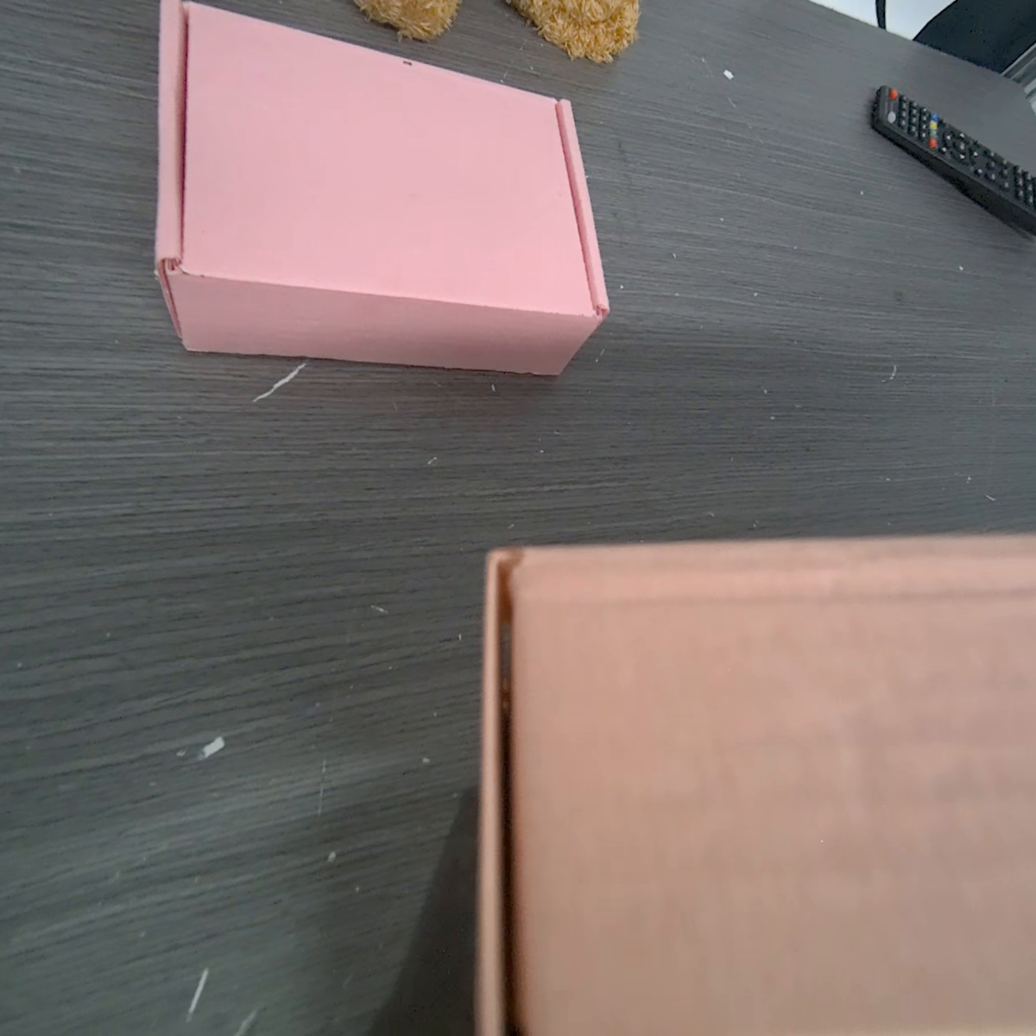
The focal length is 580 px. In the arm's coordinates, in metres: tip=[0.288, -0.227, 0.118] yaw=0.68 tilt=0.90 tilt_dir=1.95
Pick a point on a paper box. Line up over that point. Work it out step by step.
Paper box: at (914, 788)
Where the gripper would land: (384, 789)
Offset right in the picture ~ 0.016 m
Offset up in the picture ~ 0.008 m
Picture right, in the arm's axes = (cos(yaw), sin(yaw)) = (cos(0.68), sin(0.68)) = (0.778, 0.629)
Picture up, in the arm's axes = (-sin(yaw), cos(yaw)) = (-0.629, 0.778)
Move = offset right * picture right + offset up * picture up = 0.016 * (0.778, 0.629) + 0.008 * (-0.629, 0.778) = (0.007, 0.016) m
Goal = tip + move = (0.288, -0.227) + (0.007, 0.016) = (0.295, -0.211) m
Length of the move = sqrt(0.007**2 + 0.016**2) = 0.017 m
Lined up to begin with (within 0.02 m)? 0.017 < 0.02, so yes
